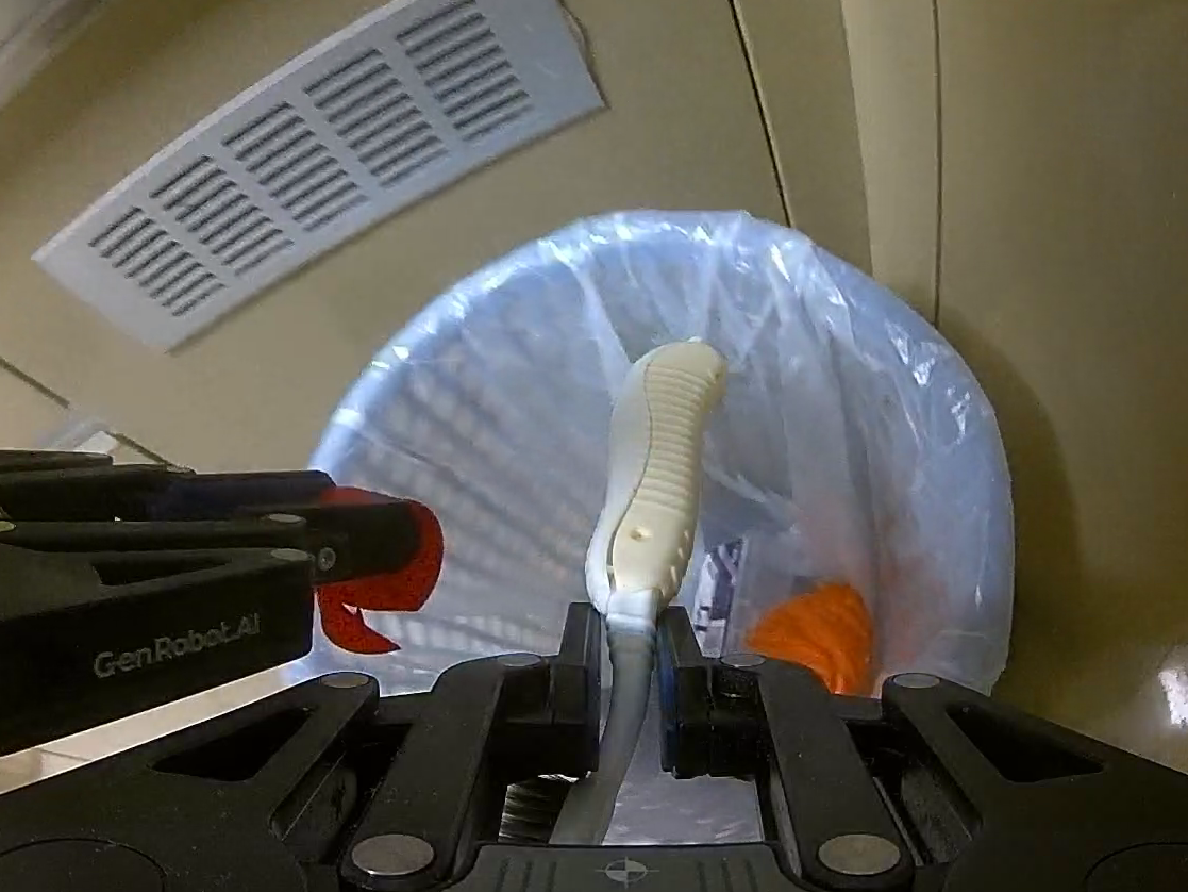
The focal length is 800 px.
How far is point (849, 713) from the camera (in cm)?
8.5
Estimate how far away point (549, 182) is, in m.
0.313
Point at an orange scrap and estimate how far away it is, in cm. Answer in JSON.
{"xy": [817, 625], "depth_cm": 33.2}
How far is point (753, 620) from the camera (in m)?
0.360
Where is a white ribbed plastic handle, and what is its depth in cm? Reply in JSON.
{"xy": [655, 463], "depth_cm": 15.6}
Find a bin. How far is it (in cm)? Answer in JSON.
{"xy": [967, 463], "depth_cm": 20.6}
